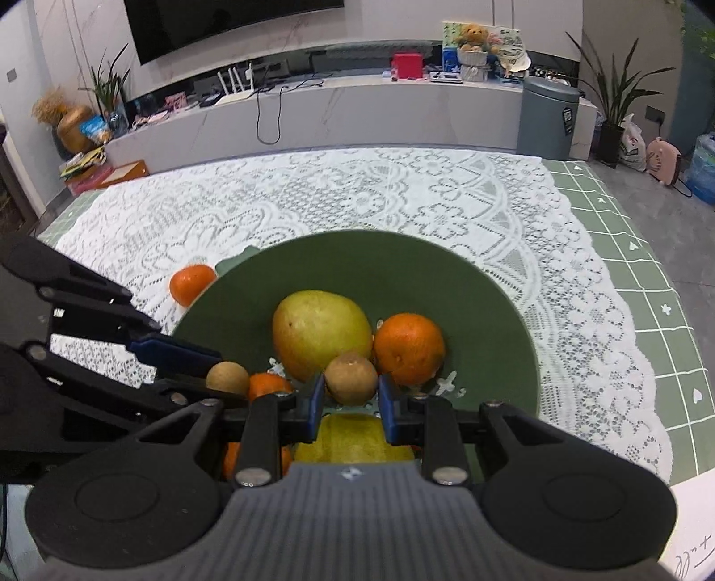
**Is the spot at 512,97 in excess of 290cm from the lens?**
No

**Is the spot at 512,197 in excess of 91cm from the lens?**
No

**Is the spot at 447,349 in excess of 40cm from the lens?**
No

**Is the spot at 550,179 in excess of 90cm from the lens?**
No

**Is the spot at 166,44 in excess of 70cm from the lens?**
Yes

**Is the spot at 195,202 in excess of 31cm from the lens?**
Yes

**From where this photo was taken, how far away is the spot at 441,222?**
35.2cm

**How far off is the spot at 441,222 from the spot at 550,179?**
21.5cm

